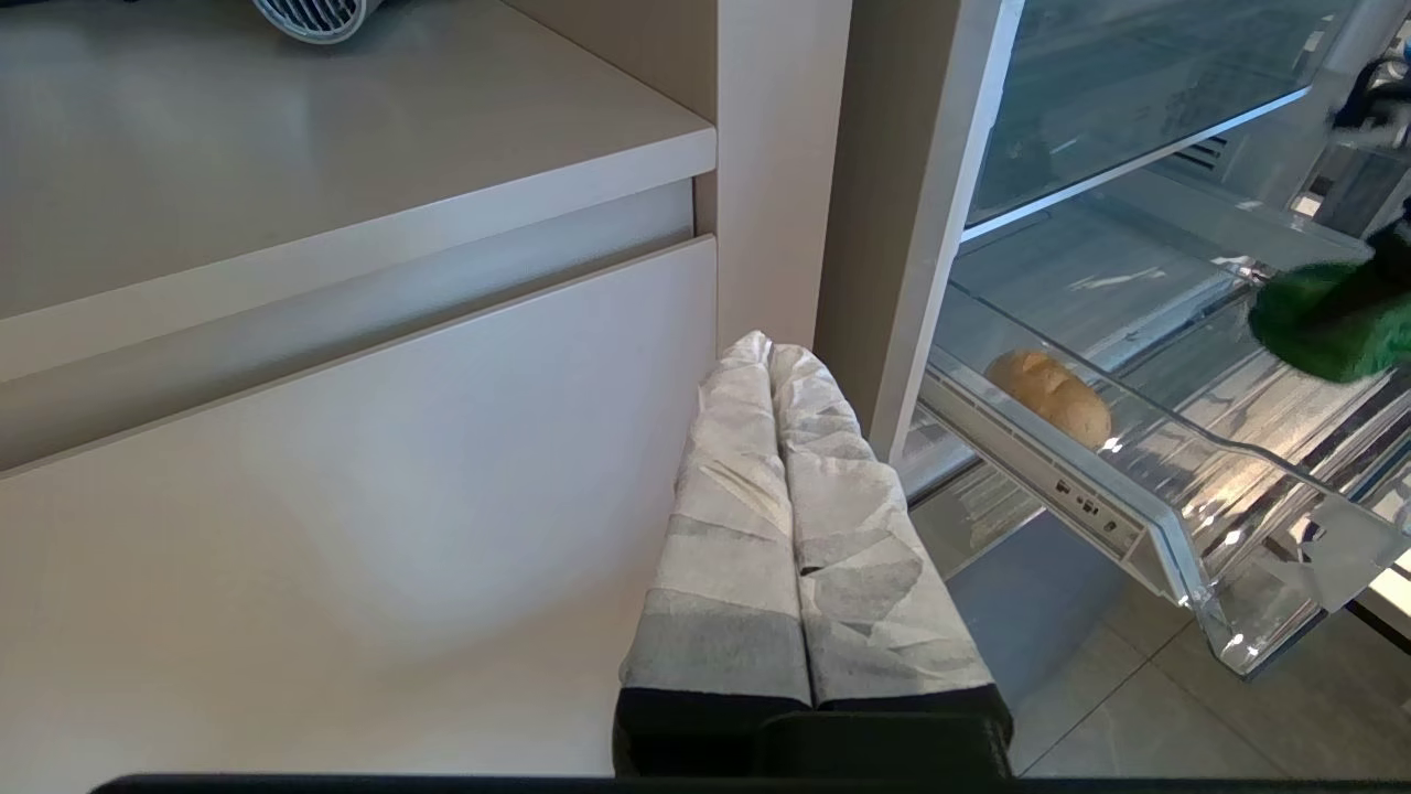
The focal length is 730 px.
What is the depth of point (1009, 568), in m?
0.629
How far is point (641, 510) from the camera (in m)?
0.422
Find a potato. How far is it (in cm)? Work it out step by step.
Position in the image: (1026, 373)
Opposite edges: (1001, 355), (1111, 432)
Size in the image = sqrt((1111 - 1001)^2 + (432 - 355)^2) = 134 px
Actual size ≈ 8.9 cm
Distance from the camera = focal length * actual size / size in the image = 730 * 8.9 / 134 = 48.5 cm
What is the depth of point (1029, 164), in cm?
47.0
